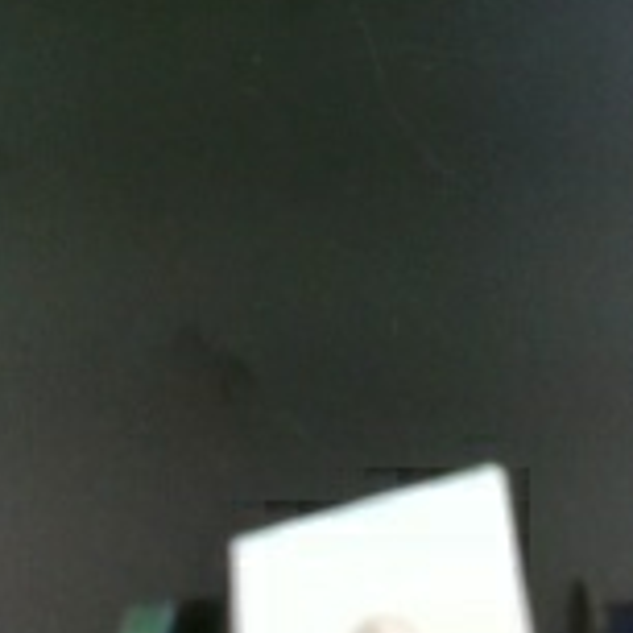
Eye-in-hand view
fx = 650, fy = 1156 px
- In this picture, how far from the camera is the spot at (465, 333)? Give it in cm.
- roughly 11.3 cm
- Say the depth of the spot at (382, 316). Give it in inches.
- roughly 4.6 in
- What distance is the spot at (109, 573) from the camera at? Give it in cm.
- roughly 11.0 cm
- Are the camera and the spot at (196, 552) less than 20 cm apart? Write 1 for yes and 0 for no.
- 1
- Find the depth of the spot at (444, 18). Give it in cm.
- roughly 14.0 cm
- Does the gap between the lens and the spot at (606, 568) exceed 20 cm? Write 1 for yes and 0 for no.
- 0
